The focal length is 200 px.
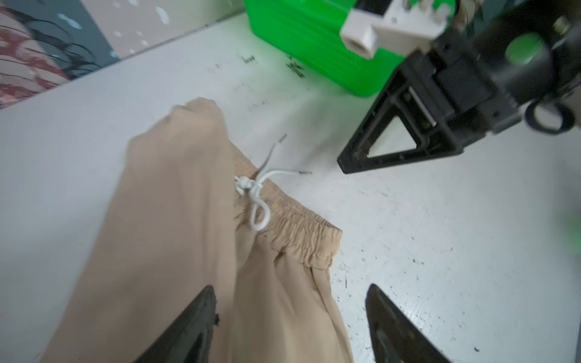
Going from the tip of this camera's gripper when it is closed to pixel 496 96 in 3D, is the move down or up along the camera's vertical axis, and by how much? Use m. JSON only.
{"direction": "up", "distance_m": 0.093}

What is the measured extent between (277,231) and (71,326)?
0.197 m

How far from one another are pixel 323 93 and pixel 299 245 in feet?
0.854

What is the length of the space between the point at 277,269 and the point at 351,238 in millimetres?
99

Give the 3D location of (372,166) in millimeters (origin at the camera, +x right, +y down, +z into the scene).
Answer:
(65, -8, 160)

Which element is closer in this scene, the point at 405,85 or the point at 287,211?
the point at 405,85

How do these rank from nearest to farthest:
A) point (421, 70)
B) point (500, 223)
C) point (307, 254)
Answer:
point (421, 70)
point (307, 254)
point (500, 223)

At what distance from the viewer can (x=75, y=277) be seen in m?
0.205

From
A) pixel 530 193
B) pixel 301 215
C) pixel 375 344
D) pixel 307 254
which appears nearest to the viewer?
pixel 375 344

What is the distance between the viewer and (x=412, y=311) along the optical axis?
0.701 feet

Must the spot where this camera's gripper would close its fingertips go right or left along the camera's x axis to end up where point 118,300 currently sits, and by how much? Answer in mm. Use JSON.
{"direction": "left", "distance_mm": 158}

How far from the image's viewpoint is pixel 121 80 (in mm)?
345

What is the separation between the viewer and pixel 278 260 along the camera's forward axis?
0.204 m

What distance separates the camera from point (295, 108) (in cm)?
34.3

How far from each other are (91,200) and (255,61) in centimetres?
33.0

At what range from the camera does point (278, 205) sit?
247 mm

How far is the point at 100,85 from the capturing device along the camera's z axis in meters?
0.336

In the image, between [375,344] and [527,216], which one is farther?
[527,216]

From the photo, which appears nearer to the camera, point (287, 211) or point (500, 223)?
point (287, 211)

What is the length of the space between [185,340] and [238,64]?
1.344ft

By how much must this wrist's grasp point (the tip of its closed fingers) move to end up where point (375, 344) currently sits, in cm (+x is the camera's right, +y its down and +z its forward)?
(3.6, 1.4, -1.0)

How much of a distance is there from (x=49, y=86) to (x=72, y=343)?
1.318 feet

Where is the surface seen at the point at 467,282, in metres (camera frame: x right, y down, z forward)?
(0.203, 0.112, 0.231)

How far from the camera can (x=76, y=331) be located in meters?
0.179

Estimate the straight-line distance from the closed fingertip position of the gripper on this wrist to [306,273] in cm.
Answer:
11.2

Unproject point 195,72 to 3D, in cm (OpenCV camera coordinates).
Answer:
(-17.0, -17.7, 36.9)

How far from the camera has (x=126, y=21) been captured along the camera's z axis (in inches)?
14.94
